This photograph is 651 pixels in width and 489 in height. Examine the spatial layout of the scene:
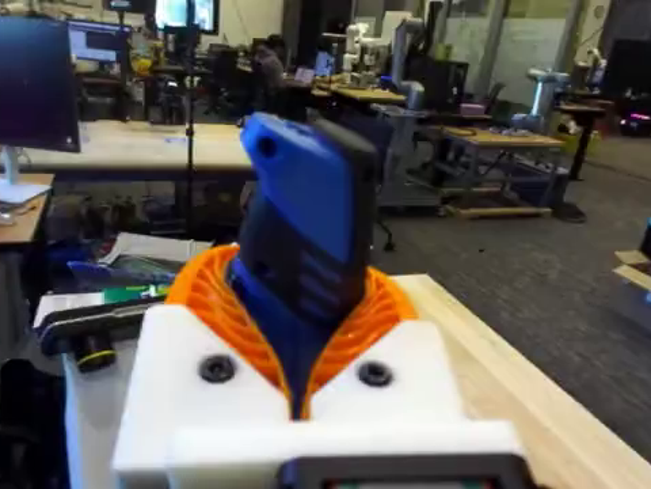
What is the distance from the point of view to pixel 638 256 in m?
3.164

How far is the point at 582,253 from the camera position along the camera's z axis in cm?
406.0

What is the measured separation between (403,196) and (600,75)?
3907 mm

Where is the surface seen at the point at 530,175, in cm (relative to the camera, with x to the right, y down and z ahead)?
(205.8, -69.3, 515.2)

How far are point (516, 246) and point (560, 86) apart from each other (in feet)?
6.060

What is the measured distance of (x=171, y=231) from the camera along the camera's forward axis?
280.3 centimetres

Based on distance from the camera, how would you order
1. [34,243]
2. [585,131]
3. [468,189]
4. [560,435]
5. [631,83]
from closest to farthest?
[560,435]
[34,243]
[468,189]
[585,131]
[631,83]

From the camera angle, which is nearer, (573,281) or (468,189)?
(573,281)

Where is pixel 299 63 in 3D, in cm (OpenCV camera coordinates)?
(-34.9, -235.6, 640.3)

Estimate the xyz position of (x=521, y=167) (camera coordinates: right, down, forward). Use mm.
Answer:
(2041, -806, 5349)

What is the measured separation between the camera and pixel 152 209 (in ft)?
10.078

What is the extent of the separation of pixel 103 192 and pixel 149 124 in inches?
28.59

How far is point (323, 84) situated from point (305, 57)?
3.606 feet

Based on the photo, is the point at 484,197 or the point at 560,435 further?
the point at 484,197

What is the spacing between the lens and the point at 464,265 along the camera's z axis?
11.693 feet

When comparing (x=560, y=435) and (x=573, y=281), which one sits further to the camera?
(x=573, y=281)

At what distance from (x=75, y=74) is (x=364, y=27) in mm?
5076

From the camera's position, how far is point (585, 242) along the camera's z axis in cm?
431.5

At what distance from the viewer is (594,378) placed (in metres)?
2.467

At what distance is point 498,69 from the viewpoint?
232.08 inches

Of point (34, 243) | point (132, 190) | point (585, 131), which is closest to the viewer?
point (34, 243)

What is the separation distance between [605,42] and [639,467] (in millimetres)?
7378

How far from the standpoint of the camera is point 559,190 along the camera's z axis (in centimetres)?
511.2
